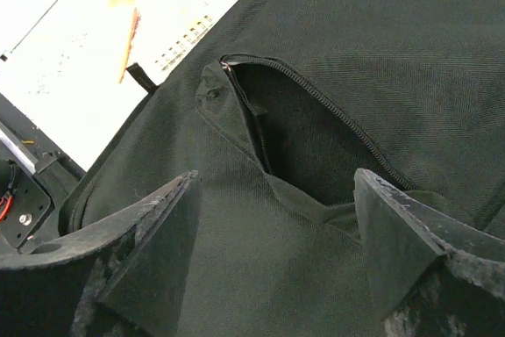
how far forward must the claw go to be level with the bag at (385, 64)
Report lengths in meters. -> 0.104
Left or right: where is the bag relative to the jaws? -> right
